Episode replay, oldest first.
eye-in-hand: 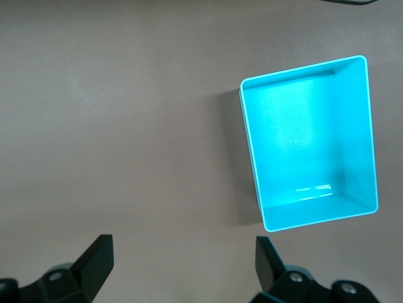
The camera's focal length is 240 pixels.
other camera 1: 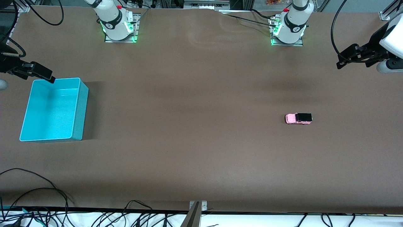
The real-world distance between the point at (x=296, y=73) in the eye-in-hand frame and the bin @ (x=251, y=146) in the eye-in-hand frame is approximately 7in.
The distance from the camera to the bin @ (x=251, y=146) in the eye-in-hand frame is 19in.
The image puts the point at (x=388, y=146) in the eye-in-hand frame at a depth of 23in.
